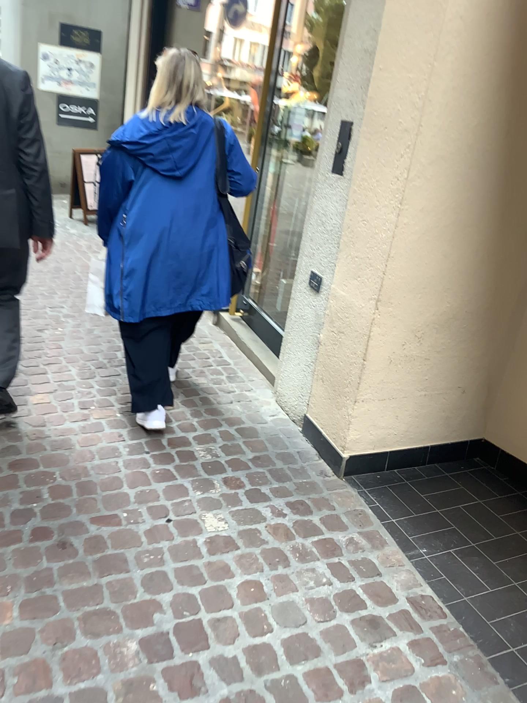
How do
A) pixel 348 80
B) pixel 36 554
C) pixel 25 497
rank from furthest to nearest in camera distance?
pixel 348 80
pixel 25 497
pixel 36 554

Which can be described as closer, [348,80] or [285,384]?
[348,80]

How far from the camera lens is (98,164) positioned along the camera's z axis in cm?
245

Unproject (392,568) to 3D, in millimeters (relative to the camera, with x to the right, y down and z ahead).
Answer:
(423, 730, 1902)

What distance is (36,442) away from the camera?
2.41 m

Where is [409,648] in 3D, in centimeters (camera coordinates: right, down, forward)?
(40, 84, 161)

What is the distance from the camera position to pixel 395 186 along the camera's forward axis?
2.08m

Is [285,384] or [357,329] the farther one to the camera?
[285,384]

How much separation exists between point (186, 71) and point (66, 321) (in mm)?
1954

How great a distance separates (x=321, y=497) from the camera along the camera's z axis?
2.25 metres

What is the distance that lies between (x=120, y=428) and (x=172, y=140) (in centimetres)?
124

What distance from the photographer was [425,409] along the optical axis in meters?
2.44

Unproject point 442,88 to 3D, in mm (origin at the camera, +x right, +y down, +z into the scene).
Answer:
(576, -821, 1878)

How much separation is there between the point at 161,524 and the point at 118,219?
4.08 feet

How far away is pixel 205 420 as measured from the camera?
8.99ft

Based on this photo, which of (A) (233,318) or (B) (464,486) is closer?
(B) (464,486)

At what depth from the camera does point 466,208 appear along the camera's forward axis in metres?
2.10

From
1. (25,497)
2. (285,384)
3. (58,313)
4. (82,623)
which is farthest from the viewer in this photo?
(58,313)

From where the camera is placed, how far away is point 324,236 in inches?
100

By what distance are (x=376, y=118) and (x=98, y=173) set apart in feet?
3.80

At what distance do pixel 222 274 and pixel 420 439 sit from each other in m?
1.12

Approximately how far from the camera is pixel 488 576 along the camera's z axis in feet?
6.22

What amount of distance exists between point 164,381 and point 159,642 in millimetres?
1245
